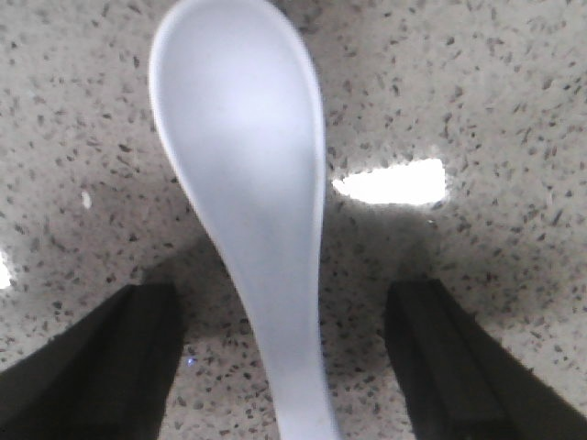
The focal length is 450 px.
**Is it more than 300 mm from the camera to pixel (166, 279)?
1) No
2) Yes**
1

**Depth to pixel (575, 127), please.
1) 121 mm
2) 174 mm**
1

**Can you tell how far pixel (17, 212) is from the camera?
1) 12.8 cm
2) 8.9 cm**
1

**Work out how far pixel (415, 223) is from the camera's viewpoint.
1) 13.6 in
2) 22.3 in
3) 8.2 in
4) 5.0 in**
4

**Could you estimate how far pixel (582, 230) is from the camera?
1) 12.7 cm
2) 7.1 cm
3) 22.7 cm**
1

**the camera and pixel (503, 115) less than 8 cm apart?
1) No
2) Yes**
1

